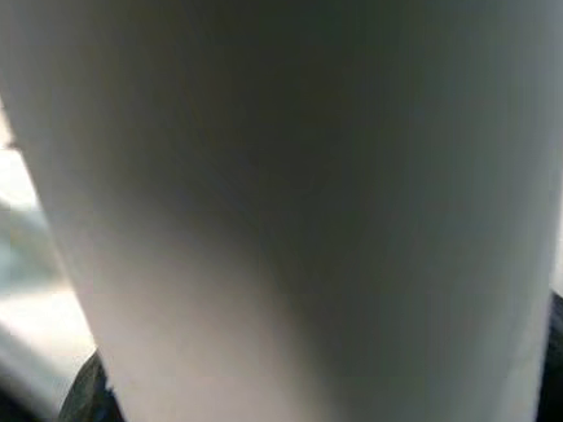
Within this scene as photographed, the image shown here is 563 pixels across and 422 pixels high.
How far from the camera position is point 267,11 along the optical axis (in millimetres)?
43

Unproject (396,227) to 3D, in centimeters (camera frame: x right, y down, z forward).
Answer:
(1.1, 0.2, 5.2)

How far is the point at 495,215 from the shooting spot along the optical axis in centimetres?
5.6

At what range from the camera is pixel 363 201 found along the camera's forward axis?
50 millimetres

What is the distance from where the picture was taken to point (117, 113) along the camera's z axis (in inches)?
1.89

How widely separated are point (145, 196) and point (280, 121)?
16 millimetres

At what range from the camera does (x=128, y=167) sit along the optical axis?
50mm

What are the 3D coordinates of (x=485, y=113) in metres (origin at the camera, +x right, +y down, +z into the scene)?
(0.020, -0.010, 0.051)

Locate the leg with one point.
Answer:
(285, 179)

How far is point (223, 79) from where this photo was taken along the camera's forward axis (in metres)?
0.045

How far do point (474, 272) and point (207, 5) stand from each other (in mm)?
38

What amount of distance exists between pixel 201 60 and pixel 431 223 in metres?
0.027

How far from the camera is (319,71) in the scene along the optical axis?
0.045m

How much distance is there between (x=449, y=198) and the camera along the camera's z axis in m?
0.053
